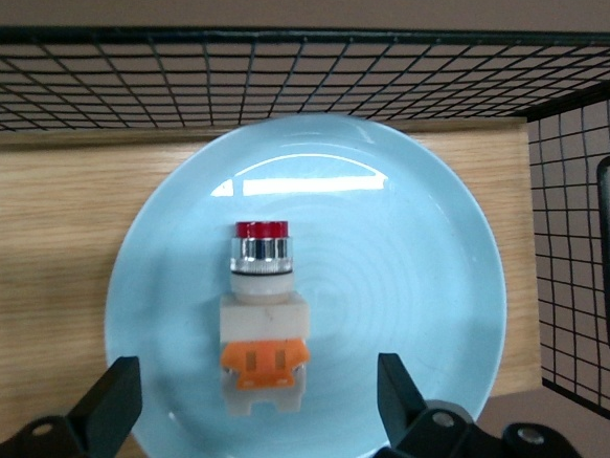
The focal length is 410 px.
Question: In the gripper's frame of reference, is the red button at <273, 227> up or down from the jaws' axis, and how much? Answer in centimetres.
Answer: It's 5 centimetres up.

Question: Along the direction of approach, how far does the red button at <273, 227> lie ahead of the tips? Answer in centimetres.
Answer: The red button at <273, 227>: 3 centimetres.

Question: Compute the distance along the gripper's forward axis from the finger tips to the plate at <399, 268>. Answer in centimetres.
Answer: 7 centimetres forward.

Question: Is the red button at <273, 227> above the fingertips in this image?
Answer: Yes.

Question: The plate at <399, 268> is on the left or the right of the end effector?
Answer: Should be right.

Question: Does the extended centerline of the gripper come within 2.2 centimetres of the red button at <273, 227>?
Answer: no

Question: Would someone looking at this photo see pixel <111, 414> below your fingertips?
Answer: Yes.

